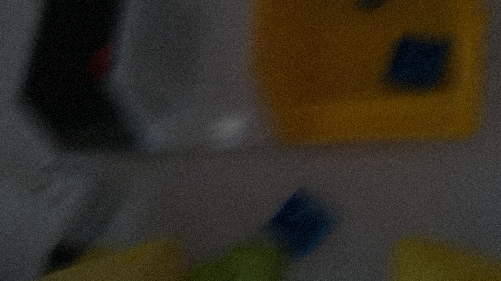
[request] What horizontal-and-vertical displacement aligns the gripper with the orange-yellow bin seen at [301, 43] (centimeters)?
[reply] 1.4 centimetres to the right and 1.2 centimetres up, roughly.
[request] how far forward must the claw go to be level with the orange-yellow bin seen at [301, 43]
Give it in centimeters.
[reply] 18.8 centimetres forward.
